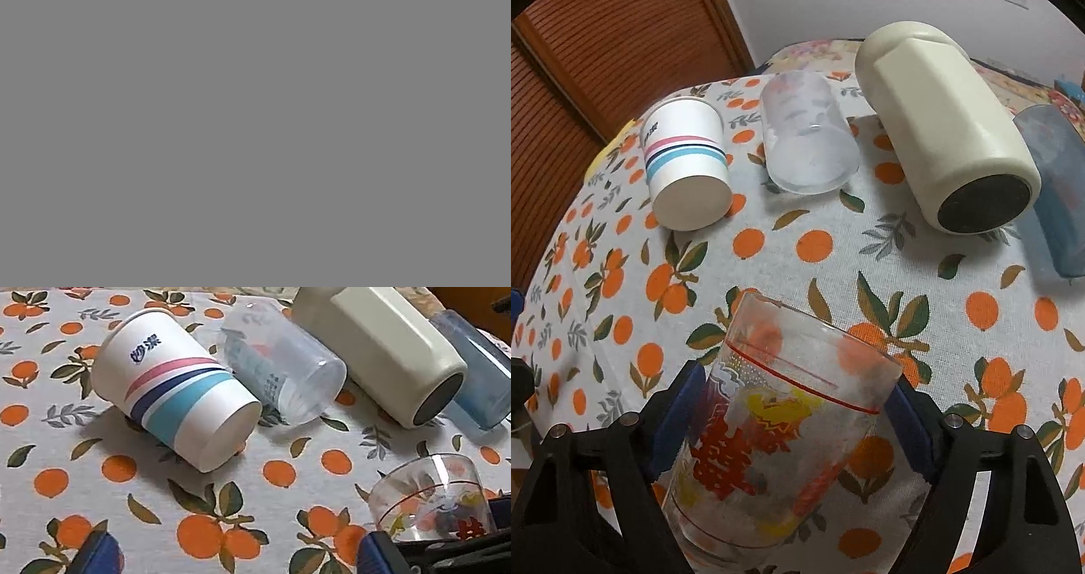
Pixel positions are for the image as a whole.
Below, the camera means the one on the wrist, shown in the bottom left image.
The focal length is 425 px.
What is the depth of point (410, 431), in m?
0.315
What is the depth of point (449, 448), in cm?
30.7
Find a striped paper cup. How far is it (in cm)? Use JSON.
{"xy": [176, 399], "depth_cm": 22.1}
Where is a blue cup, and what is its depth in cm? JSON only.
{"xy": [479, 378], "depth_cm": 31.3}
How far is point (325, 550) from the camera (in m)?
0.224
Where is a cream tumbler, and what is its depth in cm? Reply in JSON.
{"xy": [383, 344], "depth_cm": 28.8}
